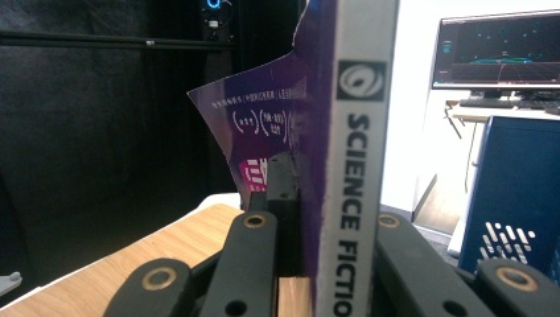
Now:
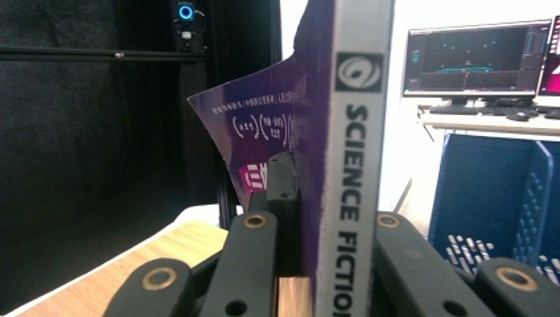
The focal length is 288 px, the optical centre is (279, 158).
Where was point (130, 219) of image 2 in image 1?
[156, 204]
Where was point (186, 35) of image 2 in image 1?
[213, 24]
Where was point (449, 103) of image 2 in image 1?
[481, 96]
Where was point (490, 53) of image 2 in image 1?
[530, 43]
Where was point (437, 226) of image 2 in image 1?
[474, 213]
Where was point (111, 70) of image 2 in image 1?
[142, 58]
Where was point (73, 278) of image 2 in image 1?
[103, 256]
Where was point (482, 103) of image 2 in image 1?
[518, 96]
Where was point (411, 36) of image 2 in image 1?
[443, 25]
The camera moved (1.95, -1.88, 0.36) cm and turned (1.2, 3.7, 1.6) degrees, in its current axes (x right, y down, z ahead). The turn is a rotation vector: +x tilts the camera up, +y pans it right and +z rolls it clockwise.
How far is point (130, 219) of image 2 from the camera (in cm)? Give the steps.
In image 1: (156, 204)
Lens distortion: small
With the camera's turn undone = (156, 204) rotated by (-1.2, -3.7, -1.6) degrees = (134, 216)
Shift in x = 134 - 130 = 4 px, too small to triangulate
Depth ≈ 135.1 cm
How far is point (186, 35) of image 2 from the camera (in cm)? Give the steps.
In image 1: (213, 24)
Lens distortion: small
With the camera's turn undone = (213, 24) rotated by (-1.2, -3.7, -1.6) degrees = (190, 31)
Shift in x = 190 - 186 = 4 px, too small to triangulate
Depth ≈ 141.0 cm
